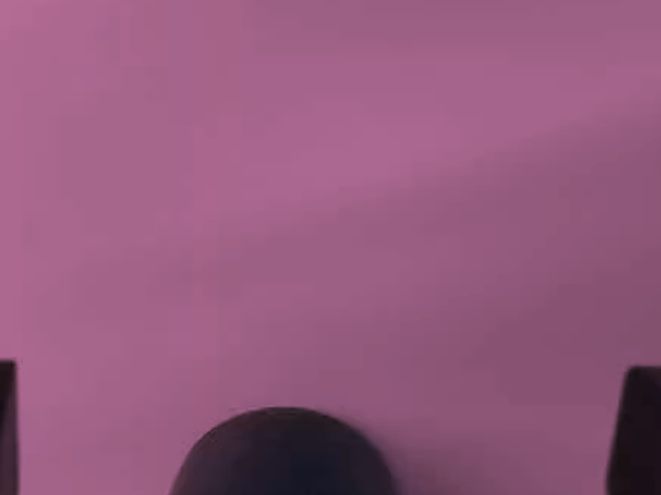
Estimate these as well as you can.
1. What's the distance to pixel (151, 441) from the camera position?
About 46.7 cm.
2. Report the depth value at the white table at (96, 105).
About 42.1 cm.
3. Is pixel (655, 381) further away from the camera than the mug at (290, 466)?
No.
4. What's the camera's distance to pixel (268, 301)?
About 44.5 cm.
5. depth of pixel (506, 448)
About 46.0 cm.
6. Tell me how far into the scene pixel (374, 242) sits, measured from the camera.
About 43.5 cm.
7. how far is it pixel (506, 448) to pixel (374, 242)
About 10.0 cm.
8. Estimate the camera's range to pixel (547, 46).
About 40.9 cm.
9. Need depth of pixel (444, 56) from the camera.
About 41.1 cm.
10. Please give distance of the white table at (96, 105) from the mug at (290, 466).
About 15.4 cm.
